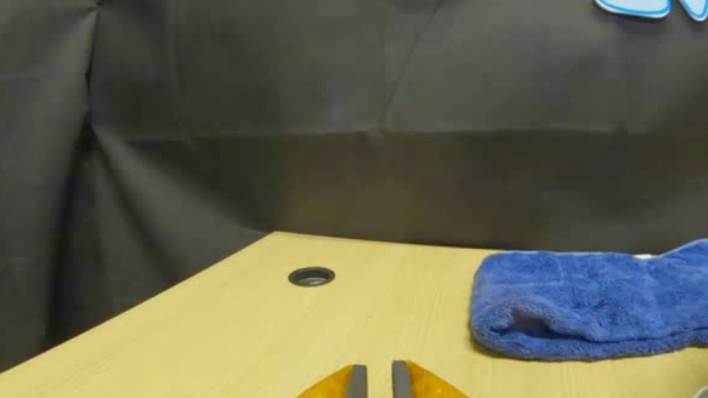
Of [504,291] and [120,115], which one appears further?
[120,115]

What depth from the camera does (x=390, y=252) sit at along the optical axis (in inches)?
22.46

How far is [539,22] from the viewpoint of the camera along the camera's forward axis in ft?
1.425

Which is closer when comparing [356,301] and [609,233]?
[356,301]

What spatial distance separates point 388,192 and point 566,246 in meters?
0.288

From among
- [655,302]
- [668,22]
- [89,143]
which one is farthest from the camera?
[89,143]

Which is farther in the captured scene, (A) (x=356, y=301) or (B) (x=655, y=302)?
(A) (x=356, y=301)

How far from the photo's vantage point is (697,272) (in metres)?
0.313

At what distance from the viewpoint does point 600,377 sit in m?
0.240

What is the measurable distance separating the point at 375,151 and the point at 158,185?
1.335 ft

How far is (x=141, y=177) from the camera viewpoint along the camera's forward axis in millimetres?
648

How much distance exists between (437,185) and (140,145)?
542 millimetres

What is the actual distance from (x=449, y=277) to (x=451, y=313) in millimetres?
97

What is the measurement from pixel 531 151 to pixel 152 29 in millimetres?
684

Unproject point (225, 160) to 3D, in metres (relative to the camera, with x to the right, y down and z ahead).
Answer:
(-0.223, -0.075, 0.643)

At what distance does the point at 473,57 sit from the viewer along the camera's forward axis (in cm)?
48.4

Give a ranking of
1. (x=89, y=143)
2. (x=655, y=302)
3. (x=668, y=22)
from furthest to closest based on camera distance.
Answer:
(x=89, y=143) > (x=668, y=22) > (x=655, y=302)

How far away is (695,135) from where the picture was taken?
1.245ft

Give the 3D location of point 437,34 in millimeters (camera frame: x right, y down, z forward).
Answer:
(115, -263, 492)

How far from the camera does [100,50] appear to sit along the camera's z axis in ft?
2.025

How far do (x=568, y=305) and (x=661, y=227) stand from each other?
277mm

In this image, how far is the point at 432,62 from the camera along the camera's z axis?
506 mm

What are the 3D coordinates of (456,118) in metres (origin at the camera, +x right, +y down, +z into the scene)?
(0.141, -0.128, 0.517)
